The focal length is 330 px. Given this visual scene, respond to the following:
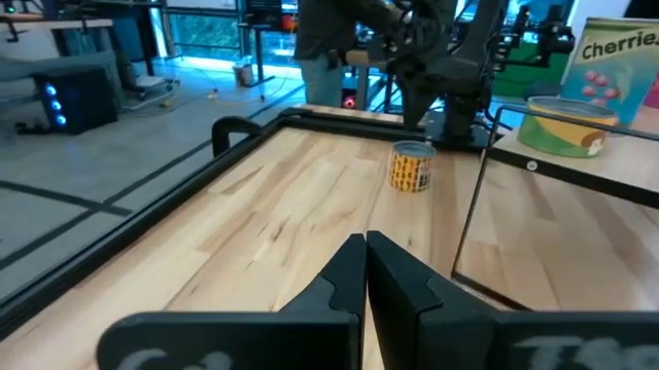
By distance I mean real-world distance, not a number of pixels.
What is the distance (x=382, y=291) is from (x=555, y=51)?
1.94 metres

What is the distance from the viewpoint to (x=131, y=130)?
278.2 cm

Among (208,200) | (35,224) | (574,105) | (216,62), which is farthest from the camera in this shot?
(216,62)

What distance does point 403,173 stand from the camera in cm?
48.9

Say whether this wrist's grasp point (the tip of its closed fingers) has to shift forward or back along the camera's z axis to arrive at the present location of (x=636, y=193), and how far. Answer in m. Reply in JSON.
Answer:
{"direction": "forward", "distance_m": 0.113}

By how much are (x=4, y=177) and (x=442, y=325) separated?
2.82 metres

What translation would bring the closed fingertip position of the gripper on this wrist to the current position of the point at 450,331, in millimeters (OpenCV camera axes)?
(7, 1, -62)

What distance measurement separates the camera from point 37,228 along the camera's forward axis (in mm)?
1602

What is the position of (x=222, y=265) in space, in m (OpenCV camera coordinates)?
(-0.114, 0.080, 0.344)

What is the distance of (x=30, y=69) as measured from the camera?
2.50 m

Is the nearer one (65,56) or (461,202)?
(461,202)

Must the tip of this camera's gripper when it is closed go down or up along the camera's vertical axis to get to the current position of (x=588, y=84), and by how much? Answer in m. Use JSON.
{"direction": "up", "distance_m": 0.114}

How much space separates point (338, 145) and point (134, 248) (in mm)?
391

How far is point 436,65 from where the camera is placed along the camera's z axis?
45.4 centimetres

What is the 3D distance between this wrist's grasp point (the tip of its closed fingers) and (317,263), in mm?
254

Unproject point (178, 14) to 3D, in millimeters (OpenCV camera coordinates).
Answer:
(-2008, -2264, 4306)

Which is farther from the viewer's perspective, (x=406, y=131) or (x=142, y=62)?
(x=142, y=62)

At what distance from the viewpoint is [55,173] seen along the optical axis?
2083mm

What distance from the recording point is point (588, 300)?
12.78 inches

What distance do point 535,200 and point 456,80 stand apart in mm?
240

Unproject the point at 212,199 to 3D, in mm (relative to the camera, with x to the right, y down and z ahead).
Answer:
(-163, 16, 453)

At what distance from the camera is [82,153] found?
2.35 m

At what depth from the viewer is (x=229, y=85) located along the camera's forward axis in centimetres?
416.9

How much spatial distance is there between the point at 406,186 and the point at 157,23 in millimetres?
4947

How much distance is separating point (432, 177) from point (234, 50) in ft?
14.88

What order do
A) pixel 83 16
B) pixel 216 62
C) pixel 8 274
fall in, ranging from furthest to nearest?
pixel 216 62, pixel 83 16, pixel 8 274

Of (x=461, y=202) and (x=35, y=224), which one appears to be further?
(x=35, y=224)
